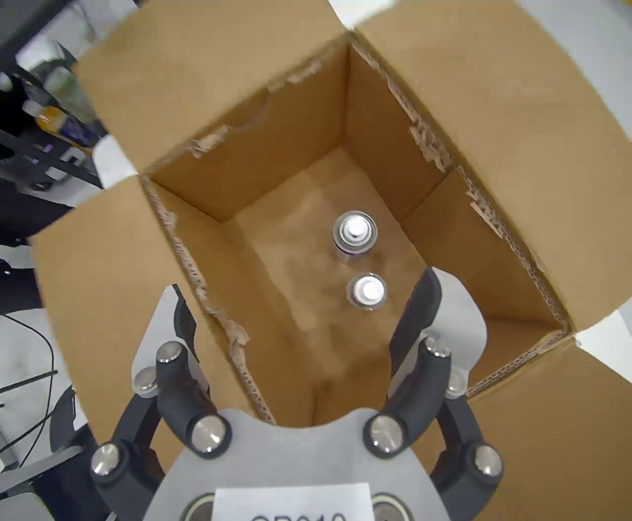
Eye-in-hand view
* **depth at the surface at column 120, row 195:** 21.3 centimeters
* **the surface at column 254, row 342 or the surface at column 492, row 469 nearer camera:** the surface at column 492, row 469
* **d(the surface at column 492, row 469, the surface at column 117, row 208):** 29.0 centimeters
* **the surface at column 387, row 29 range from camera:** 20.3 centimeters
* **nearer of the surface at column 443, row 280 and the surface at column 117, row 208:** the surface at column 443, row 280
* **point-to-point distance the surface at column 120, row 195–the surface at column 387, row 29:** 28.9 centimeters
